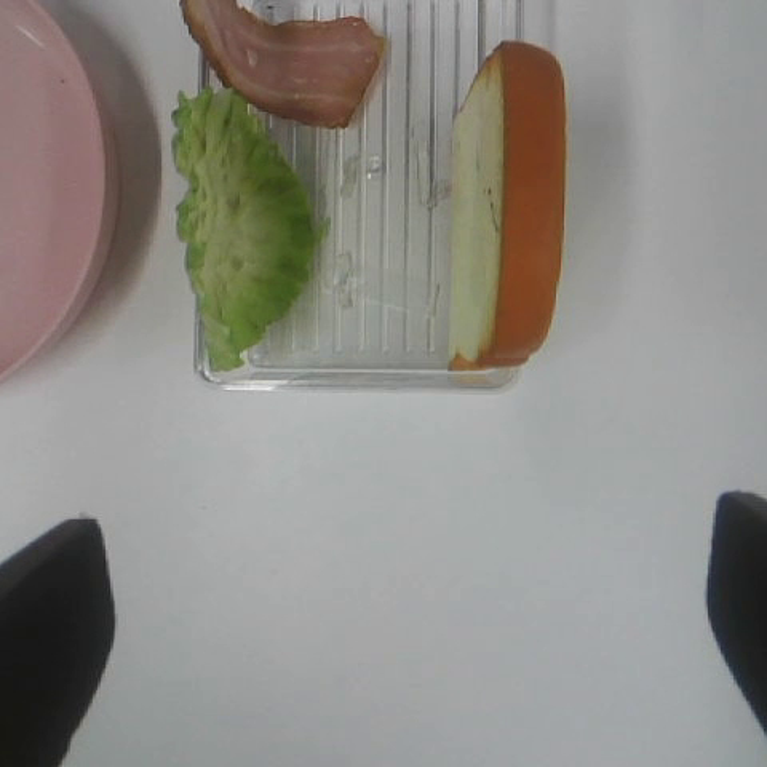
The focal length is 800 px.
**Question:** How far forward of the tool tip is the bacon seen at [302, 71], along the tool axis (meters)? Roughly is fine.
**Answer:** Roughly 0.29 meters ahead of the tips.

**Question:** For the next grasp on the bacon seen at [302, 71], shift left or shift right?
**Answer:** The bacon seen at [302, 71]? left.

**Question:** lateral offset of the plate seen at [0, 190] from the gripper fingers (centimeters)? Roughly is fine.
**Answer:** Maybe 18 centimeters left.

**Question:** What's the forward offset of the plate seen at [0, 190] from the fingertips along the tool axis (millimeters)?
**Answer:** Approximately 280 millimeters.

